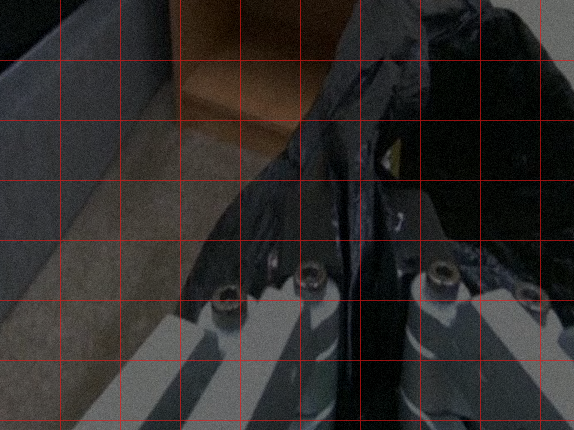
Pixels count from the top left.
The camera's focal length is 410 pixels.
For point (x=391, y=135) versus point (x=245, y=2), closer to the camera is point (x=391, y=135).
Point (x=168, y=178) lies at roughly 67.4cm from the camera.
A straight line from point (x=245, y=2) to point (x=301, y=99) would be 29.1cm long.
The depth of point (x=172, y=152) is 71.1cm.
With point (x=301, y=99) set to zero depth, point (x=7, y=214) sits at -26.1cm.
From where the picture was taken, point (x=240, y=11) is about 88.8cm away.
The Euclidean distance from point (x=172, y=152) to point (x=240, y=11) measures 32.6cm.
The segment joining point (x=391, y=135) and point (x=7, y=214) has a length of 48.9cm.
